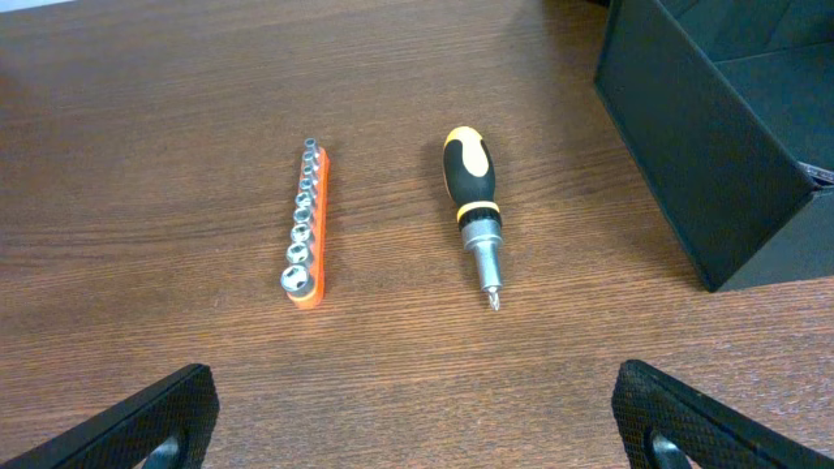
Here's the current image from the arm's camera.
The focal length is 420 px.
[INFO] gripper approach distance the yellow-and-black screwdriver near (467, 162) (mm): 172
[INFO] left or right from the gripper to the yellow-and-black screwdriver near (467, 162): right
